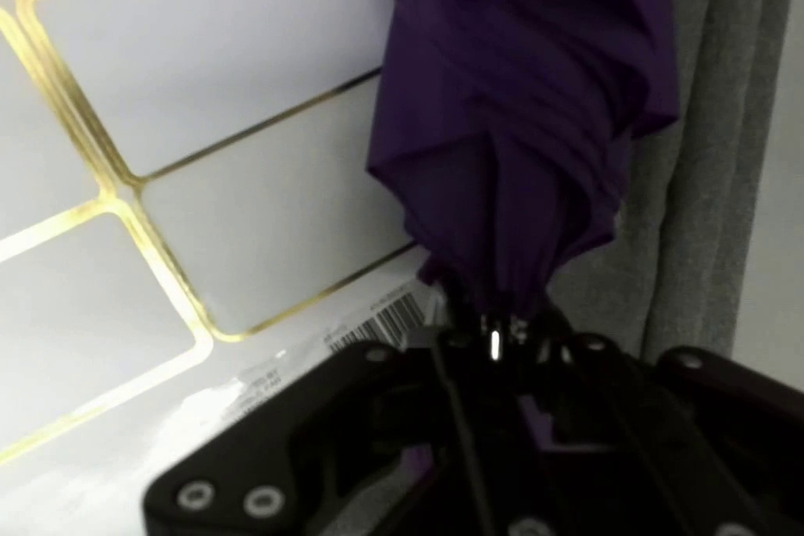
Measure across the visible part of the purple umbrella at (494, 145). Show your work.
Physical size ≈ 6.8 cm
Edges: (369, 145), (631, 145)
Size in pixels = 631 - 369 = 262 px
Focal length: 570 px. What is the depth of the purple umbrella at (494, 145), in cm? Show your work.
Depth = focal length * physical size / size in pixels = 570 * 6.8 / 262 = 14.8 cm
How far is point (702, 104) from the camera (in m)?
0.19
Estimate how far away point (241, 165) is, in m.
0.16
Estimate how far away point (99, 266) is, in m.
0.16
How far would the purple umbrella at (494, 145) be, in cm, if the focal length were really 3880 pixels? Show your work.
Depth = focal length * physical size / size in pixels = 3880 * 6.8 / 262 = 100.7 cm
